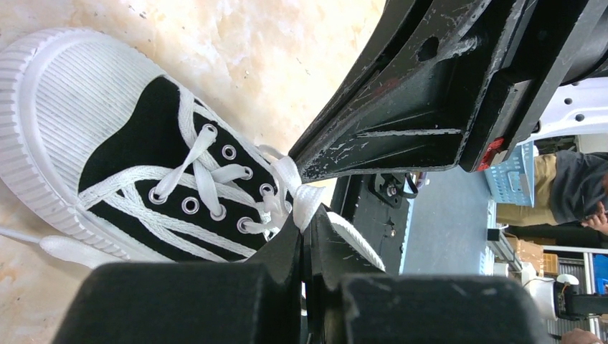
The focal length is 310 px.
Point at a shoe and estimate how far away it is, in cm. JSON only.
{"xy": [127, 165], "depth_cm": 14.4}
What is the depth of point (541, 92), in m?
0.120
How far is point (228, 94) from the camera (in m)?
0.240
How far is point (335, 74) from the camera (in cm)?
34.6
